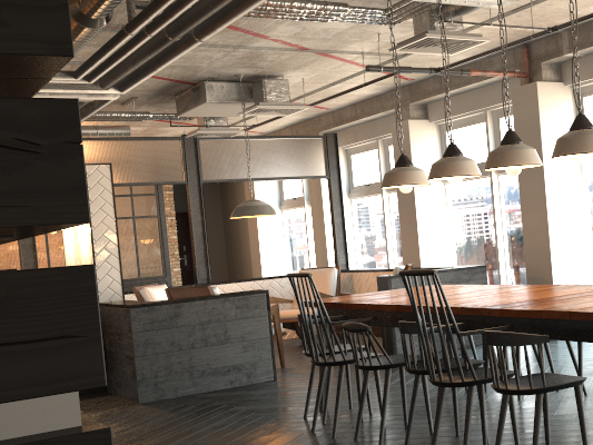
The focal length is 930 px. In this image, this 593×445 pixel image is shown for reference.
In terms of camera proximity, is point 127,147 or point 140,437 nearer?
point 140,437

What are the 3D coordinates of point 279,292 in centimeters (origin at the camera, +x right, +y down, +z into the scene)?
(-17, 90, 1245)

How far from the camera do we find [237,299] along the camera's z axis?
8.61 meters

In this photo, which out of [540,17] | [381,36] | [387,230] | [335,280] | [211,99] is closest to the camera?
[540,17]

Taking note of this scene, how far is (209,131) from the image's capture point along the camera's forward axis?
12.5m

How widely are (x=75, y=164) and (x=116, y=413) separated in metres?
5.86

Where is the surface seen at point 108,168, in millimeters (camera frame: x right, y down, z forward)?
(-1662, -493, 9459)

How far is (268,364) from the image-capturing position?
8.68 meters

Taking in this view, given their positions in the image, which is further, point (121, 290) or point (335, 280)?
point (335, 280)

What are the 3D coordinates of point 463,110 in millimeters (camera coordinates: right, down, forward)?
(1999, -1372, 11233)

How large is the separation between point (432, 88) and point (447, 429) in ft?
21.4

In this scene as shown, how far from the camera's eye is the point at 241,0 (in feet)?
20.0

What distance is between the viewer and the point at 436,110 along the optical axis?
11816 mm

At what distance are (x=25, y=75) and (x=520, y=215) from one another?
8604 millimetres

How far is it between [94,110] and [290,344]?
11.7 feet

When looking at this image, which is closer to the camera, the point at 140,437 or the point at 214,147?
the point at 140,437

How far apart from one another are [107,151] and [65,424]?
10.4m

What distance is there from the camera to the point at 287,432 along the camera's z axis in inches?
244

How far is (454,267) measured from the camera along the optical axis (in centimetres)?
973

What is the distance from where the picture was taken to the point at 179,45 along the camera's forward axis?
7335 mm

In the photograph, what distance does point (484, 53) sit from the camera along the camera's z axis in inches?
323

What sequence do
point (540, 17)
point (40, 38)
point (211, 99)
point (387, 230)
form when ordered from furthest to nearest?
point (387, 230), point (211, 99), point (540, 17), point (40, 38)

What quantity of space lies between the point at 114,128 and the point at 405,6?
23.0 feet
